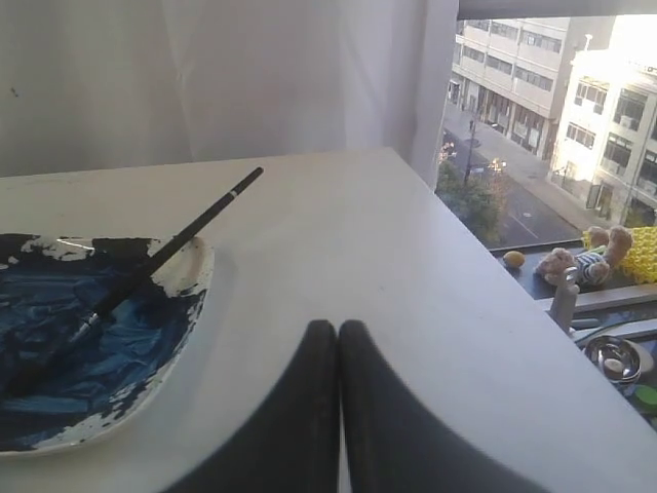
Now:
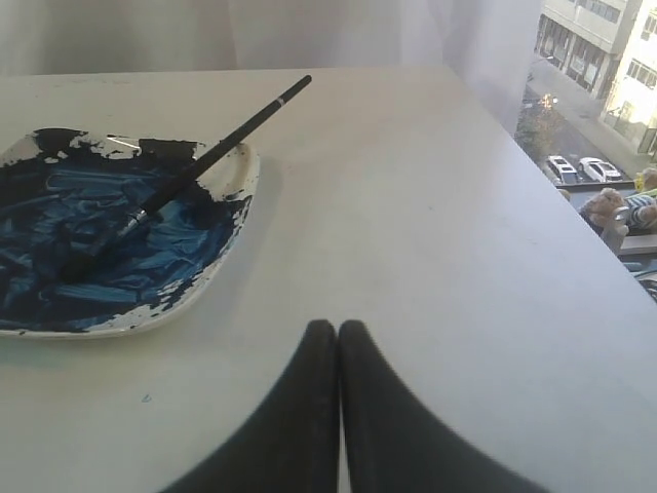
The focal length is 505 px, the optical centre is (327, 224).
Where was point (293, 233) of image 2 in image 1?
[247, 324]
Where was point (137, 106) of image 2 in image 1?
[91, 205]
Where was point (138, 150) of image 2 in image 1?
[91, 250]
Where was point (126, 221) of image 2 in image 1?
[78, 326]
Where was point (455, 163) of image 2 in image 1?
[401, 243]
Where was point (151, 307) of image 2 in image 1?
[102, 416]
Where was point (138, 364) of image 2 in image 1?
[88, 479]
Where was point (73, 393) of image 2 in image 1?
out of view
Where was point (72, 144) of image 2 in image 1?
[23, 248]
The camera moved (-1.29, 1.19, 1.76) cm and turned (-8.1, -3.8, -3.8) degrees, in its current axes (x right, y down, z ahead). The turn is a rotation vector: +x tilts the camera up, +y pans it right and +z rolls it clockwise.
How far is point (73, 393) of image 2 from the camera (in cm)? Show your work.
Match in image 1: out of view, so can't triangulate
Depth by eye ~ 28.0 cm
